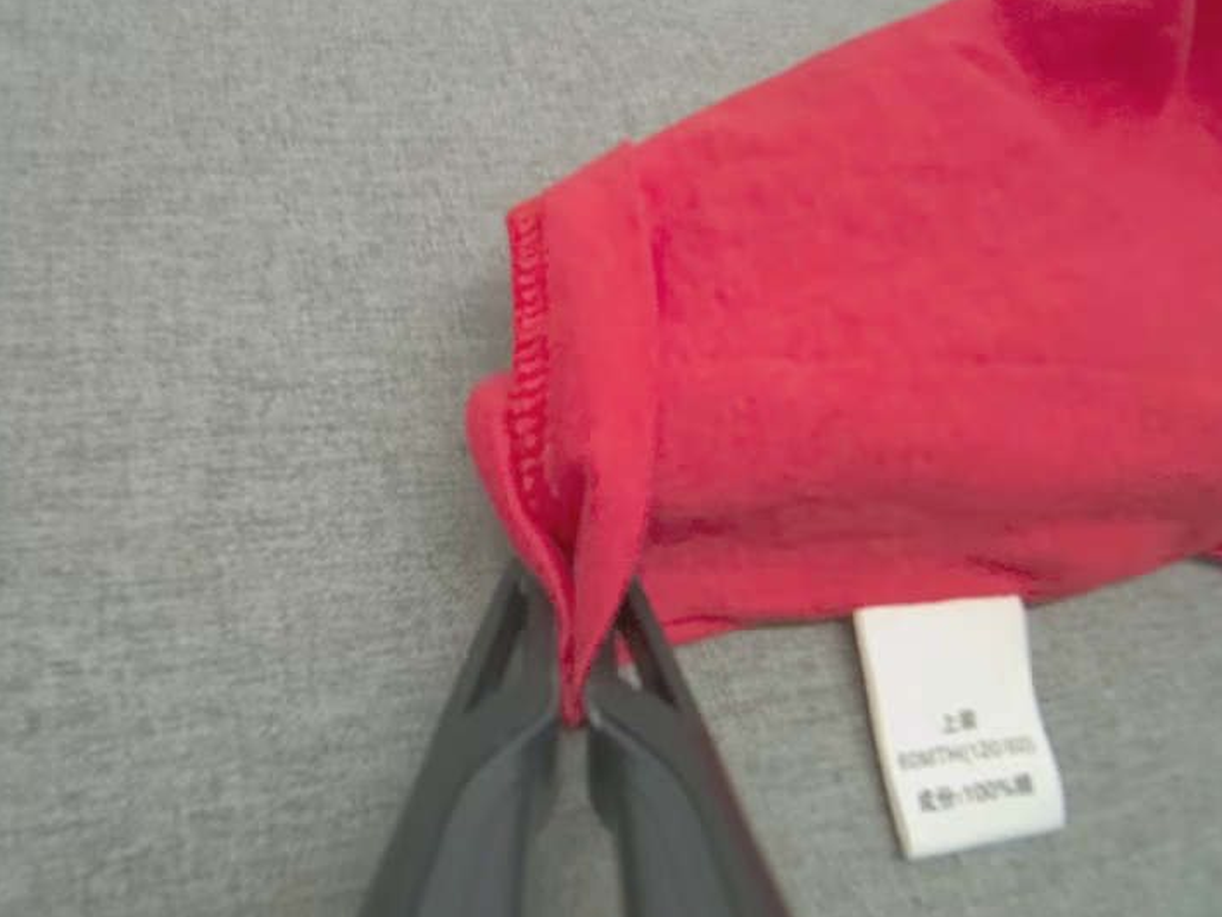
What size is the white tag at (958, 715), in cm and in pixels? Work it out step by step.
Real size ≈ 3.3 cm
Opposite edges: (935, 602), (985, 842)
Size in the image = sqrt((985 - 935)^2 + (842 - 602)^2) = 245 px
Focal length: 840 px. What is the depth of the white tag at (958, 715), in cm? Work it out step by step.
Depth = focal length * real size / size in the image = 840 * 3.3 / 245 = 11.3 cm
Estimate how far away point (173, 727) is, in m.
0.093
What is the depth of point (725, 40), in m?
0.189
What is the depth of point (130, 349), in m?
0.113
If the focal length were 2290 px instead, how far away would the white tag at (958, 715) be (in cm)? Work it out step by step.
Depth = focal length * real size / size in the image = 2290 * 3.3 / 245 = 30.8 cm
